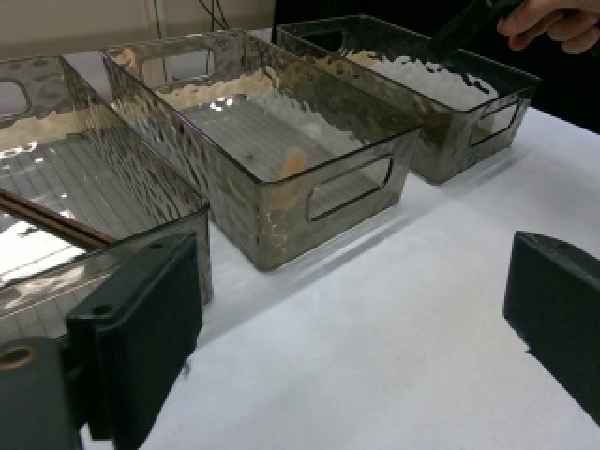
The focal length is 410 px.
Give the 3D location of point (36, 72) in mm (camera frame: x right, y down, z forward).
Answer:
(-224, -131, 355)

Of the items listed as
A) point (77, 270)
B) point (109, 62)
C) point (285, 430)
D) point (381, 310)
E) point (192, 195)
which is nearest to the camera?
point (77, 270)

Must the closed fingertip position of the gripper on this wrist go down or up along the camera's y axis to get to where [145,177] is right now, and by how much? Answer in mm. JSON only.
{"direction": "up", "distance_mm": 40}

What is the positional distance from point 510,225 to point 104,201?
33.8 cm

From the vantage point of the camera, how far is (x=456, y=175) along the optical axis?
0.397 meters

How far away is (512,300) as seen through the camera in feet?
0.306

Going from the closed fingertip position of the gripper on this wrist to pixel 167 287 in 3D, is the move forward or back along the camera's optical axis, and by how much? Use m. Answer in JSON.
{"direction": "back", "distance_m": 0.031}

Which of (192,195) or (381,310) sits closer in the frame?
(192,195)

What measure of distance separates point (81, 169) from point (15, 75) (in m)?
0.092

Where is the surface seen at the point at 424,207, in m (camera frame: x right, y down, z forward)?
(0.111, -0.016, 0.355)

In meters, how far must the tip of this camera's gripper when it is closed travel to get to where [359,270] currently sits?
0.183

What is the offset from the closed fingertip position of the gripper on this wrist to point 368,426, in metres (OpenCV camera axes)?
(0.019, 0.098, 0.095)

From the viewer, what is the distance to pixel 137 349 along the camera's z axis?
0.069 metres

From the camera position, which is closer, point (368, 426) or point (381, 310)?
point (368, 426)

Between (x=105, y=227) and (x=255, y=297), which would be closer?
(x=255, y=297)

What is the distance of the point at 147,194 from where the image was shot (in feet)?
0.978

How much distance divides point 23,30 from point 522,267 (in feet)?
2.736

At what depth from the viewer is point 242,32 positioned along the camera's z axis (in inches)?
17.61

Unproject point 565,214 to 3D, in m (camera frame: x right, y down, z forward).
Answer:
(0.245, -0.010, 0.360)

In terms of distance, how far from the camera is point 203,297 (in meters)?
0.252

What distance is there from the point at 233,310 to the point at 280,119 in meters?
0.261

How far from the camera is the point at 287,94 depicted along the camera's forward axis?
16.87 inches

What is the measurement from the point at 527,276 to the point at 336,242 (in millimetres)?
225

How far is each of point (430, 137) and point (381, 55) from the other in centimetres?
24.3

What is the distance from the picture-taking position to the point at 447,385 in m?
0.227

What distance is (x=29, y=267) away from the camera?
0.886 ft

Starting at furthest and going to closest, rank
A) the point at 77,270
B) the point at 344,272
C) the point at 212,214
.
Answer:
the point at 212,214, the point at 344,272, the point at 77,270
